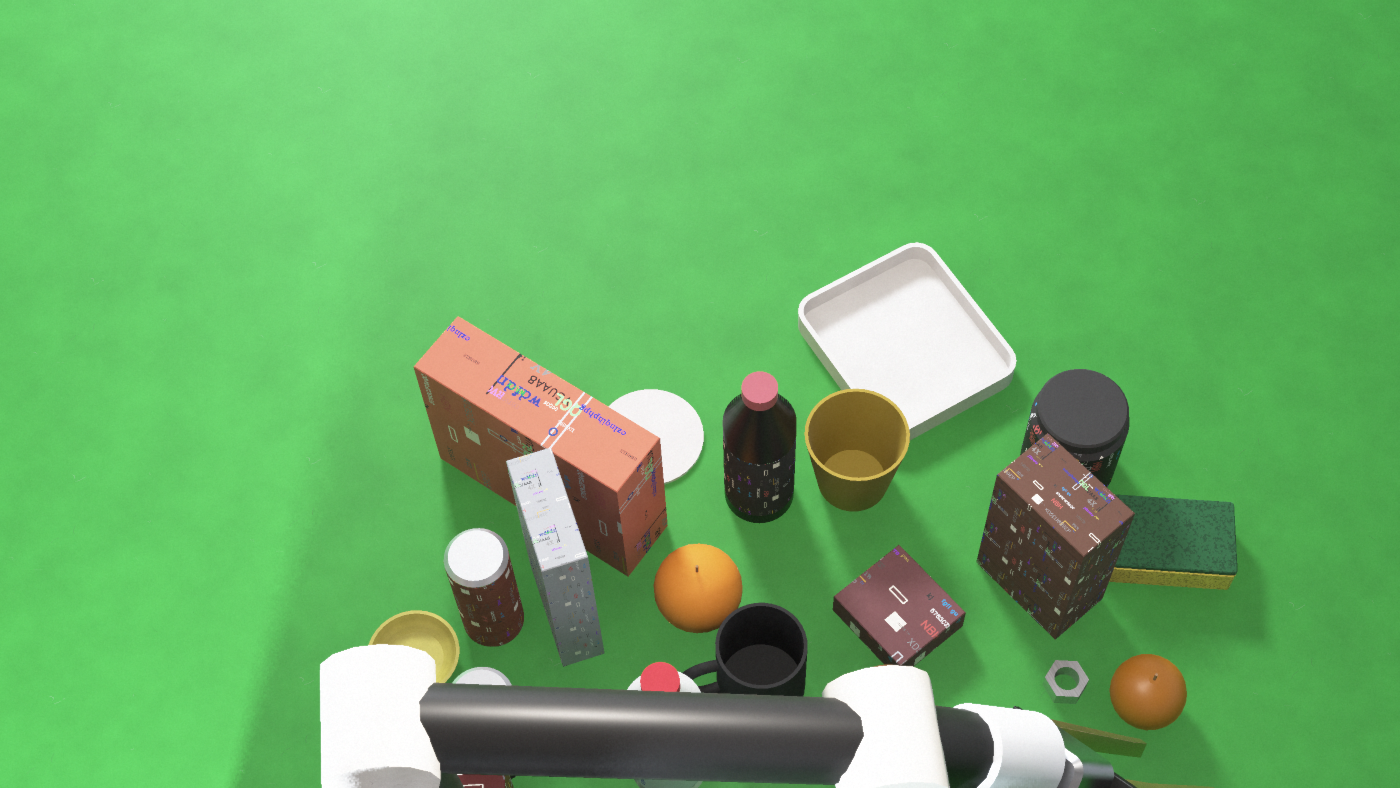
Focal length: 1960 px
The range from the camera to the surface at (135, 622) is 1.72m.
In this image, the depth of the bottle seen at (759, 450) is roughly 1.64m.
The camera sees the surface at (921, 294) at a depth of 1.86m.
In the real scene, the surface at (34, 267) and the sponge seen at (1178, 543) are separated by 1.11m, point to point.
